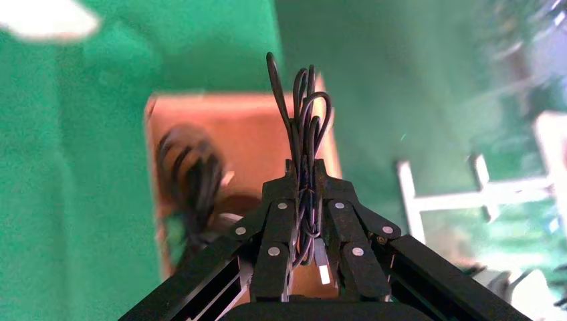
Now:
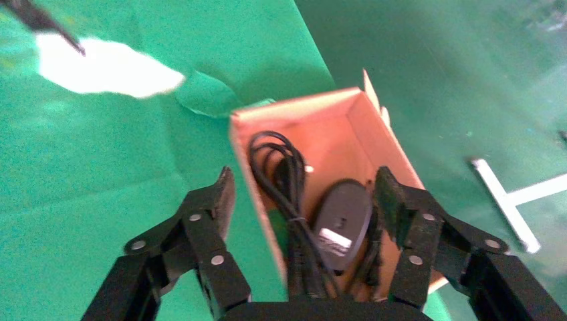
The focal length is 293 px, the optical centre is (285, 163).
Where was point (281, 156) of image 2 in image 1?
[199, 153]
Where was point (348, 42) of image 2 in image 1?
[317, 10]
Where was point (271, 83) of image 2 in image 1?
[209, 60]
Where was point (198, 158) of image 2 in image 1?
[95, 140]
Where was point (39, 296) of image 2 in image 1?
out of view
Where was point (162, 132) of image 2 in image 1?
[48, 95]
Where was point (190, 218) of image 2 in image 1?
on the gripper
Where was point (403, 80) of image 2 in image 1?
[360, 67]
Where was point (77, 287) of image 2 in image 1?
out of view
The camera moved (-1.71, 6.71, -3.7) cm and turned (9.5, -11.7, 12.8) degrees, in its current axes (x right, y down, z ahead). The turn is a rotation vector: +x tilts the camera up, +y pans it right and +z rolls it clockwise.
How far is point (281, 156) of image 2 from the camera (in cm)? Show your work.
Match in image 1: (199, 153)
Lens distortion: small
Without the rotation = (199, 153) rotated by (-9.5, 11.7, -12.8) degrees = (265, 213)
Parallax in y = 213 - 156 = 57 px
Pixels from centre = 213 - 163 = 50 px
Depth = (focal length * move down - pixels from centre * move ahead) / parallax = (293 * 6.71 - 50 * (-3.7)) / 57 = (1966.03 - (-185)) / 57 = 2151.03 / 57 = 37.7 cm
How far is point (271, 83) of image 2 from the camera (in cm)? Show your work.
Match in image 1: (209, 60)
Lens distortion: small
Without the rotation = (209, 60) rotated by (-9.5, 11.7, -12.8) degrees = (258, 126)
Parallax in y = 126 - 83 = 43 px
Pixels from centre = 126 - 163 = -37 px
Depth = (focal length * move down - pixels from centre * move ahead) / parallax = (293 * 6.71 - (-37) * (-3.7)) / 43 = (1966.03 - 136.9) / 43 = 1829.13 / 43 = 42.5 cm
